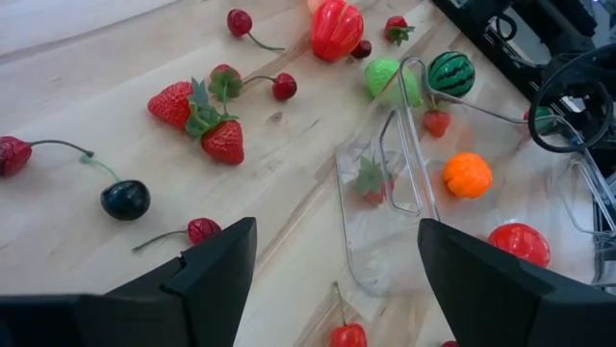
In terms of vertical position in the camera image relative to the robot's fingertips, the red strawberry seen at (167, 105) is further up.
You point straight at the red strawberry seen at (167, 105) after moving 11.0 cm left and 2.8 cm up.
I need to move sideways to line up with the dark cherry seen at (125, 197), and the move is 12.0 cm left.
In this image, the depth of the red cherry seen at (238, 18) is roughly 29.1 cm.
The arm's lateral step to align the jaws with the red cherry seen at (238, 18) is 7.9 cm left.
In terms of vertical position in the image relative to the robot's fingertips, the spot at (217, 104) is further up.
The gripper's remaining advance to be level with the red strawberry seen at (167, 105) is 12.4 cm.
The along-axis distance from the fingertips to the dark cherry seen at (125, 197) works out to 7.1 cm.
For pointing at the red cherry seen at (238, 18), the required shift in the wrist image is up.
